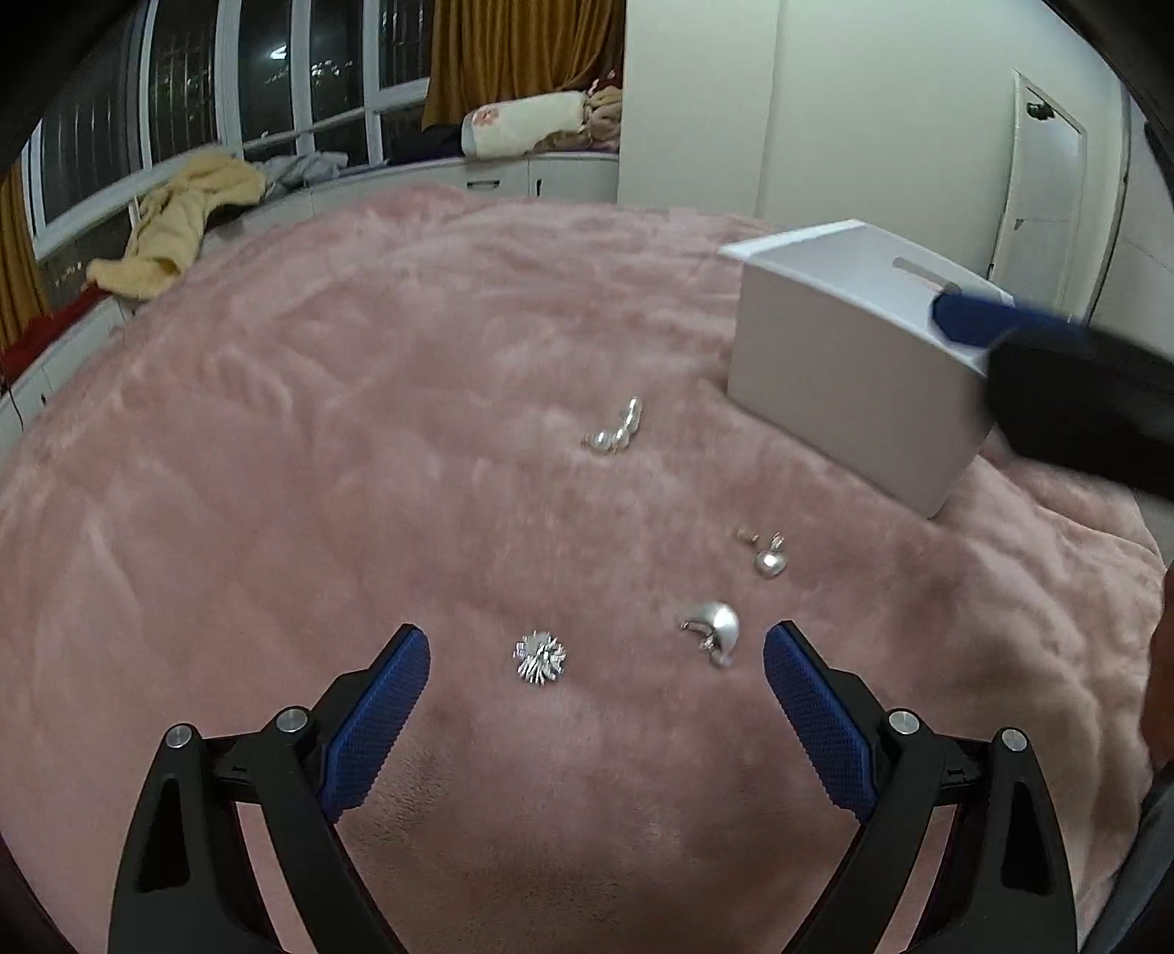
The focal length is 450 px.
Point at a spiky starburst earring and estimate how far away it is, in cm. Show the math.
Position in the image: (540, 657)
Edge pixels: (519, 665), (565, 649)
Span in pixels = √((565 − 519)² + (665 − 649)²) = 49 px
Actual span ≈ 1.8 cm
Depth = focal length × actual span / span in pixels = 450 × 1.8 / 49 = 16.5 cm
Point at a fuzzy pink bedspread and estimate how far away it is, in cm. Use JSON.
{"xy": [367, 441], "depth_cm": 22.2}
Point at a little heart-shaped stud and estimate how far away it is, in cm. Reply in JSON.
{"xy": [769, 562], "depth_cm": 18.9}
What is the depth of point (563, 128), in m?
1.107
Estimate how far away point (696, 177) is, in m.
0.939
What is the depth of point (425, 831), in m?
0.115
